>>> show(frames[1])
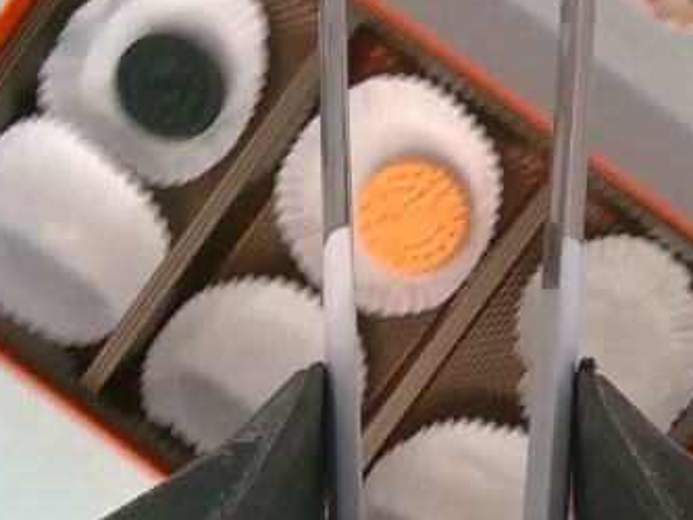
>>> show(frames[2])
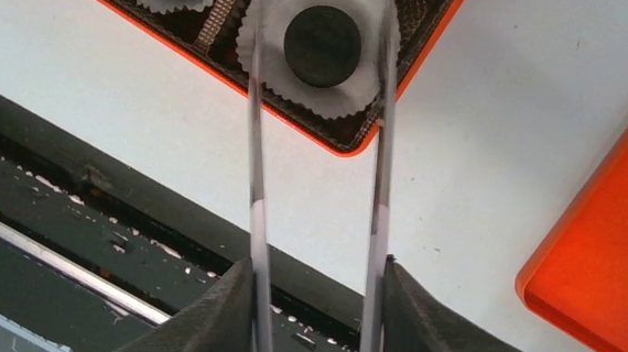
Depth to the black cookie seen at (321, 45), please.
285 millimeters
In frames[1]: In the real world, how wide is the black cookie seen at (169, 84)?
45 millimeters
